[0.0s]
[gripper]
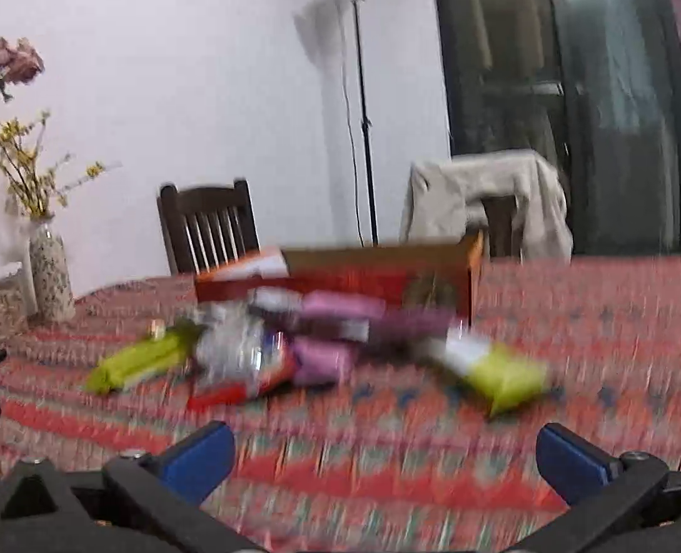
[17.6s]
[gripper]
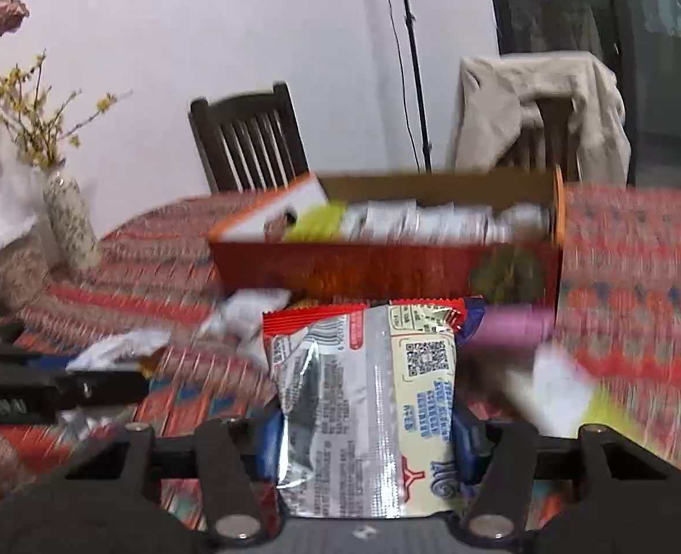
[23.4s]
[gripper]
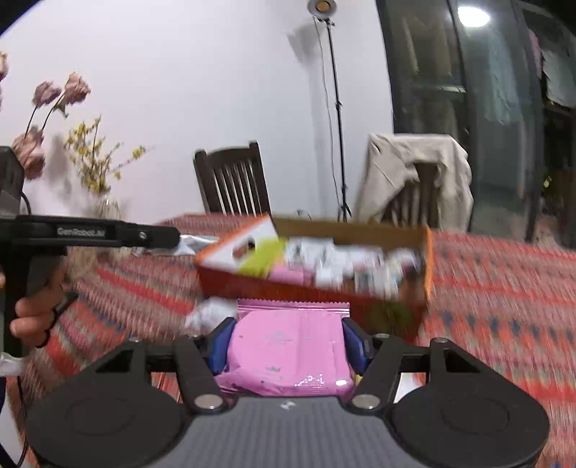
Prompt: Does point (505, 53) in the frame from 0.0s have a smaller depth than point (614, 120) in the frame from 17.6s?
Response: nope

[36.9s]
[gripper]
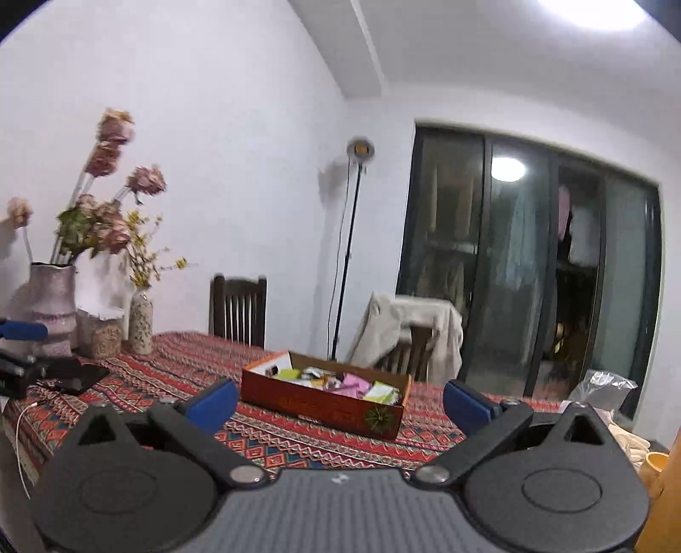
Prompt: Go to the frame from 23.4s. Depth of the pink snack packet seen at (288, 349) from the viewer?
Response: 10.6 cm

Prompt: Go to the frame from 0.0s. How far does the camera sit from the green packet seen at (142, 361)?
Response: 42.0 cm

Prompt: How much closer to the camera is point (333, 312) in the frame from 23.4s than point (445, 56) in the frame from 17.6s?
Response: 156.1 cm

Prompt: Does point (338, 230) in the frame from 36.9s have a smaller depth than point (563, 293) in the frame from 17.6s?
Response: nope

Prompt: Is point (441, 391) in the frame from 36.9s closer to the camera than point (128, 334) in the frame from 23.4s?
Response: nope

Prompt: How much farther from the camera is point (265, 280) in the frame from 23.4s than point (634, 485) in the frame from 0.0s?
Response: 26.3 cm

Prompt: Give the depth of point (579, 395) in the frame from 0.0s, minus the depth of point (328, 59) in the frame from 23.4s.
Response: -112.9 cm

